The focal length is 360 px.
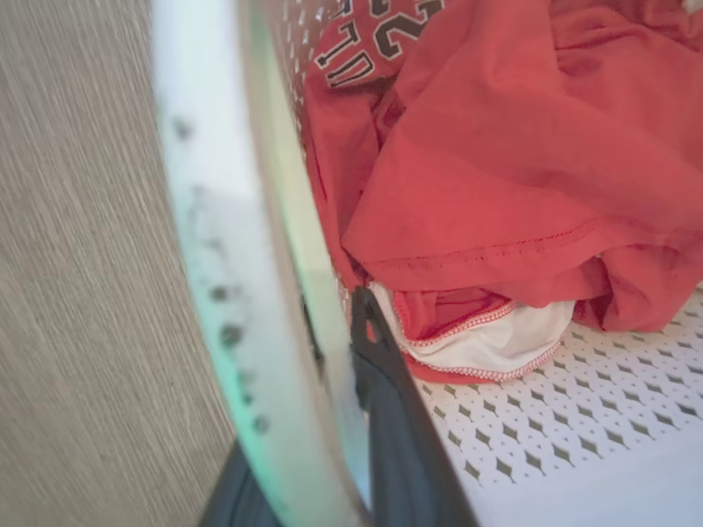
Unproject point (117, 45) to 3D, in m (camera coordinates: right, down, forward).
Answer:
(-0.125, -0.117, 0.183)

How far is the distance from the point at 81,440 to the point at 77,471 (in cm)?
3.0

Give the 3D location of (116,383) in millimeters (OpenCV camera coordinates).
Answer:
(-156, 80, 236)

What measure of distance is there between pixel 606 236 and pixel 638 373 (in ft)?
0.240

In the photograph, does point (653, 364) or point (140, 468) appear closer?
point (653, 364)

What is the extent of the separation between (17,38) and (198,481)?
304mm

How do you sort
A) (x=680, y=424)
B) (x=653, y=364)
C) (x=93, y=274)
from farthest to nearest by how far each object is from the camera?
(x=93, y=274), (x=653, y=364), (x=680, y=424)

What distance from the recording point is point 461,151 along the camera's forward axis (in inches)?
4.97

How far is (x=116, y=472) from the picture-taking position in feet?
0.846

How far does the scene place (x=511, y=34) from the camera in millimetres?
106

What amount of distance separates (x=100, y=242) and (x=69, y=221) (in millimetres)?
20

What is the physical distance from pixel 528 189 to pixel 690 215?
6.2 centimetres

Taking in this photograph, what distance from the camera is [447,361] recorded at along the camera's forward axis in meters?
0.163

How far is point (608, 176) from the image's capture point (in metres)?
0.121

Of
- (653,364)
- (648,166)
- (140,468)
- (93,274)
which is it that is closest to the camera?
(648,166)

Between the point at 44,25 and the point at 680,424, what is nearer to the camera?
the point at 680,424

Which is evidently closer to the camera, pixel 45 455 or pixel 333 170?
pixel 333 170

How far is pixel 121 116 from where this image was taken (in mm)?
192

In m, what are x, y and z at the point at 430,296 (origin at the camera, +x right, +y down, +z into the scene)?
(0.035, 0.014, 0.159)

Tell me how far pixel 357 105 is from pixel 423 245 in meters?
0.067

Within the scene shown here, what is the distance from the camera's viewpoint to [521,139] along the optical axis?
0.117m

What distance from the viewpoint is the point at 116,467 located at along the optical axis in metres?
0.256

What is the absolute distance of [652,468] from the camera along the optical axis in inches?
5.16
